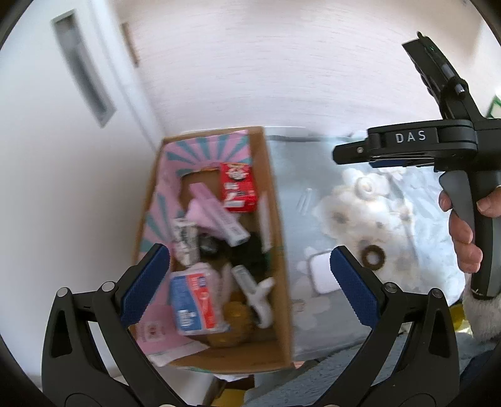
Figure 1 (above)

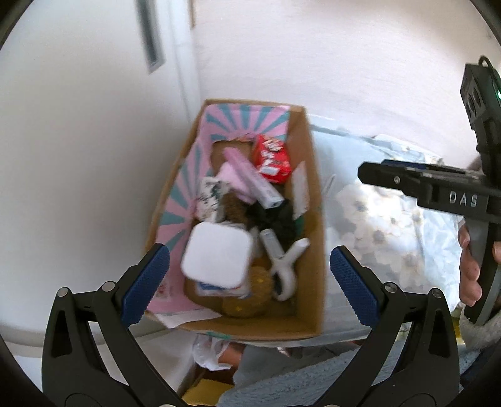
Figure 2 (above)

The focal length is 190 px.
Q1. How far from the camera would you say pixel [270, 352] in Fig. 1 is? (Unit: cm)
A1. about 18.4 cm

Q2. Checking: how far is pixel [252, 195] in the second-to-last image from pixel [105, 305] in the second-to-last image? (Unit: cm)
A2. about 26.2 cm

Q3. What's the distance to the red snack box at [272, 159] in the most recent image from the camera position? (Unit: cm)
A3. about 30.2 cm

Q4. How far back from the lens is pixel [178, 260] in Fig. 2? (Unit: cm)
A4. about 23.7 cm

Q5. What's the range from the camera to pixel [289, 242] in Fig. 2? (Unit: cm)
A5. about 26.2 cm

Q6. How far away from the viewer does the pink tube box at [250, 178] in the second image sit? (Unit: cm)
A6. about 28.4 cm

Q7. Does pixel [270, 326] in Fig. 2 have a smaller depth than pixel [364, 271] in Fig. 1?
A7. nope

